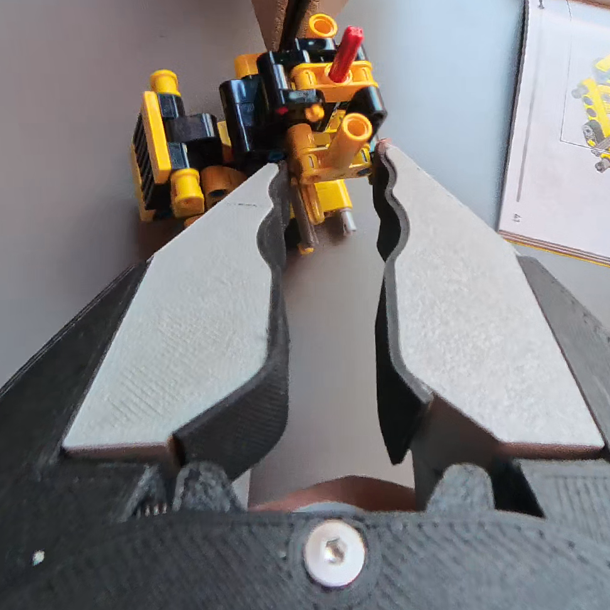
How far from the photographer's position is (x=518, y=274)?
9.0 cm

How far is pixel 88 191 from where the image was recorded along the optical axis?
6.83 inches

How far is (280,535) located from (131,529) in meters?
0.01

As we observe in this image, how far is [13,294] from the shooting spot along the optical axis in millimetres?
166

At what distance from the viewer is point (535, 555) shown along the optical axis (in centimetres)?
5.5

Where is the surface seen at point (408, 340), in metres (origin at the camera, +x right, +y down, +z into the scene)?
(0.016, 0.004, 0.080)

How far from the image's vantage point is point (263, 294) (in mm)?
88

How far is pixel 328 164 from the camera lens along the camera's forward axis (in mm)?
131

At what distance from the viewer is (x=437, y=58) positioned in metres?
0.19

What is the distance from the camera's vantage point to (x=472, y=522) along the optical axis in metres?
0.06

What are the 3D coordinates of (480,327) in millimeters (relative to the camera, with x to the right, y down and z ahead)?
(28, 3, 81)

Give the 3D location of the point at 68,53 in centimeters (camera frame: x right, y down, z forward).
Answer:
(-9.1, -9.8, 18.4)

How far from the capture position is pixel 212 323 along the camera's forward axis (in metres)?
0.08

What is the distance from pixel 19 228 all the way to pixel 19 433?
122 mm
